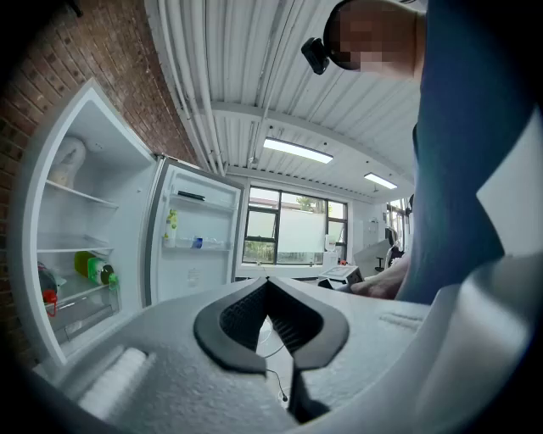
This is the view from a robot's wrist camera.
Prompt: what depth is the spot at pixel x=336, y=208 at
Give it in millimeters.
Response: approx. 3856 millimeters

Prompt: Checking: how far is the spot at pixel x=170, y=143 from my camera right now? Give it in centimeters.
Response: approx. 122.2 centimeters

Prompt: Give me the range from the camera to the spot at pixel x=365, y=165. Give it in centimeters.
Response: approx. 248.2 centimeters

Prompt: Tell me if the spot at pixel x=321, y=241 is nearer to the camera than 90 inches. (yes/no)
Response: no

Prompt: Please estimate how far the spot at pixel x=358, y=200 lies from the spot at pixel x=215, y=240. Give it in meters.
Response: approx. 4.662 meters

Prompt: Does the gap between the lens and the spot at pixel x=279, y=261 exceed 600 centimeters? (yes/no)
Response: no

